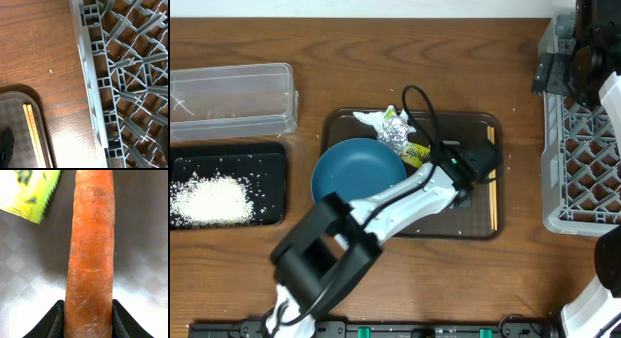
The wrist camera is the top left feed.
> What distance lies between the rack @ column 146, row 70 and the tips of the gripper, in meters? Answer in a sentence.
The fingertips are 0.229 m from the rack @ column 146, row 70.
